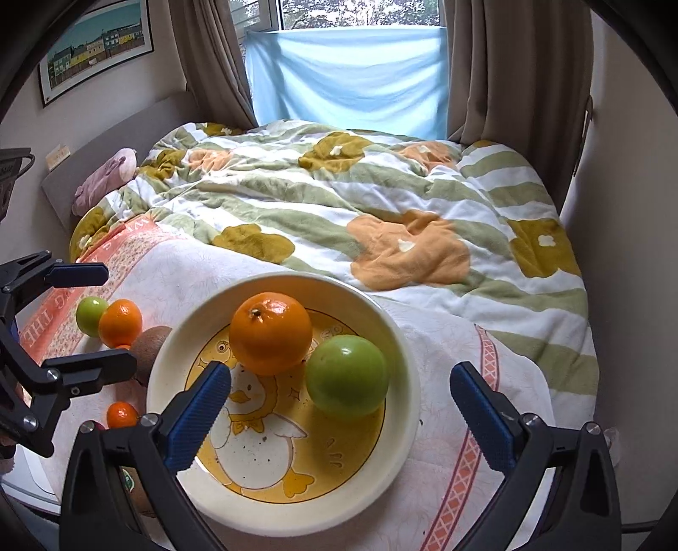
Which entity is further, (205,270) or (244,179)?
(244,179)

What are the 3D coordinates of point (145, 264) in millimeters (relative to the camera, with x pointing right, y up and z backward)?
(-283, 38, -300)

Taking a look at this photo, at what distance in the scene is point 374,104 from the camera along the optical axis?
1.06 meters

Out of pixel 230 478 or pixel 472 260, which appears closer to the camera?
pixel 230 478

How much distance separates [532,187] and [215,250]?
83.7 centimetres

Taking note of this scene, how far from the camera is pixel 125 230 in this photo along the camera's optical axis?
383 millimetres

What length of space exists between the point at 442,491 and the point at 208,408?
15.7 cm

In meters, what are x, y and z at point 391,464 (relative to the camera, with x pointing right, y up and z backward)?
(0.029, -0.097, -0.120)

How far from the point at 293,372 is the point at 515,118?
3.514 feet

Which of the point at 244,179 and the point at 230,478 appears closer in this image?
the point at 230,478

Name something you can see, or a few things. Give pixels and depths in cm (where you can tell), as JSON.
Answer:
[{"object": "small green fruit", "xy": [91, 315]}, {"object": "green apple", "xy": [346, 377], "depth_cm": 13.6}, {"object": "cream plate", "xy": [169, 360], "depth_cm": 17.5}]

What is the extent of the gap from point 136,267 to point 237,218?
0.42 m

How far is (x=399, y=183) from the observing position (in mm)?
616

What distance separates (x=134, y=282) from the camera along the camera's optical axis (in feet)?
0.92

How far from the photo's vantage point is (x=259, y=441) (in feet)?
0.51

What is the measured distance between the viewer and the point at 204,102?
1.14 metres

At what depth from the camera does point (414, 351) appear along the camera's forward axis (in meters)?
0.20

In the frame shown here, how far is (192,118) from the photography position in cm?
116.1
